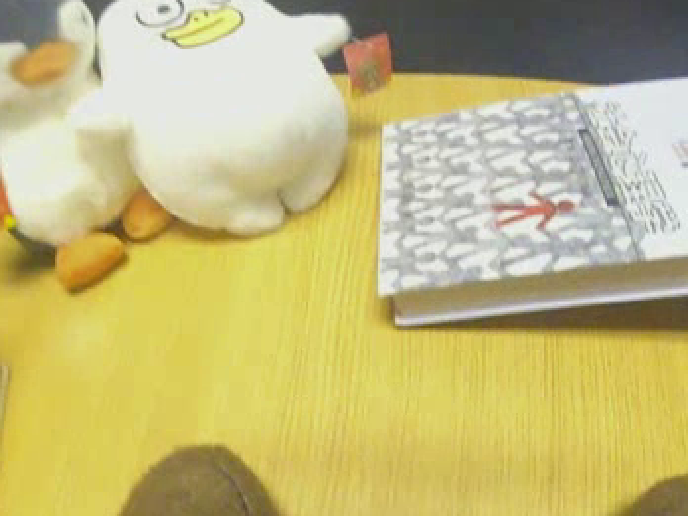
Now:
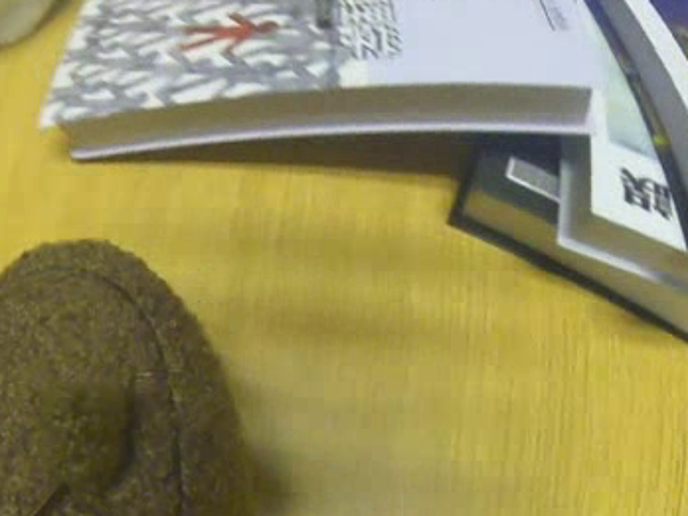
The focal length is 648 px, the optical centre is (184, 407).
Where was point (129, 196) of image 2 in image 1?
[450, 360]
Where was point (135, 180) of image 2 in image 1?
[452, 345]
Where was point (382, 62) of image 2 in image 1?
[669, 235]
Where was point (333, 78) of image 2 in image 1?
[637, 251]
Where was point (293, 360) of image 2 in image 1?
[602, 498]
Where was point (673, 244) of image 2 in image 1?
out of view
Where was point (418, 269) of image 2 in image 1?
out of view
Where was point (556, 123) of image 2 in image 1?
out of view
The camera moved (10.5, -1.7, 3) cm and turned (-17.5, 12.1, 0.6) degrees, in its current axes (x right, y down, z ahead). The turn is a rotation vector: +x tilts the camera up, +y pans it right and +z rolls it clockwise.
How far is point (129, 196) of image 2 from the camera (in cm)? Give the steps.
Match in image 1: (450, 360)
Lens distortion: too large to triangulate
Depth by eye ≈ 30.8 cm
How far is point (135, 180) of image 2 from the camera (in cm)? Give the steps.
Match in image 1: (452, 345)
Lens distortion: too large to triangulate
Depth by eye ≈ 30.9 cm
